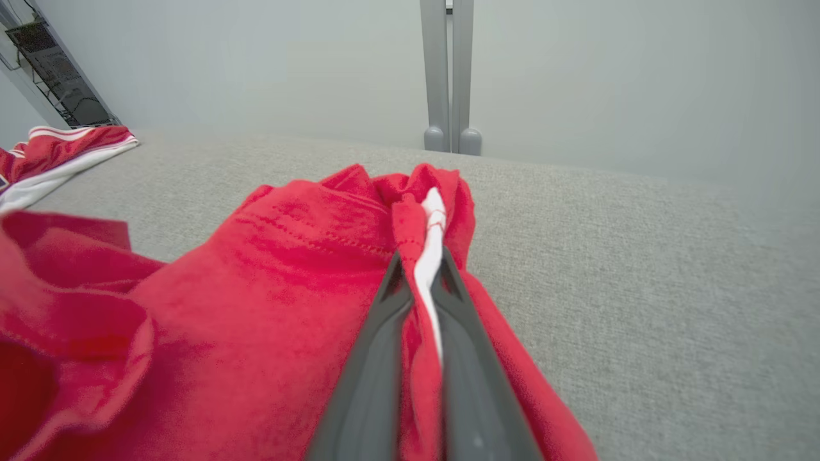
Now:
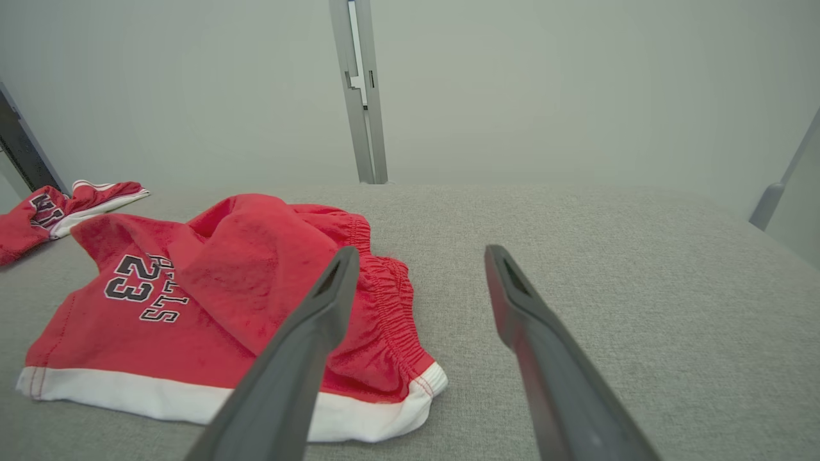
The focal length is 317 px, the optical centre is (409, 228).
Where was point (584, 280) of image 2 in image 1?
out of view
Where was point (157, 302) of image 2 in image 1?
out of view
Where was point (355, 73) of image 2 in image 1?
out of view
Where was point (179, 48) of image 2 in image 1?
out of view
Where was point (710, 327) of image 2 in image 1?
out of view
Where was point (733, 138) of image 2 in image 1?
out of view
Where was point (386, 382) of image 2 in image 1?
out of view
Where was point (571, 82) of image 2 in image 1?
out of view
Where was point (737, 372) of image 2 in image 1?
out of view
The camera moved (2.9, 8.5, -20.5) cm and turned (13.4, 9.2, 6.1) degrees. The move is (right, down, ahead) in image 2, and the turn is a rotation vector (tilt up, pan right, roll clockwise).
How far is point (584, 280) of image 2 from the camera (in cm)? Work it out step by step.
In image 1: out of view, so can't triangulate
Depth by eye ≈ 27.1 cm
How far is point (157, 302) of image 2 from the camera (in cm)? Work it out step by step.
In image 1: out of view, so can't triangulate
Depth by eye ≈ 23.8 cm
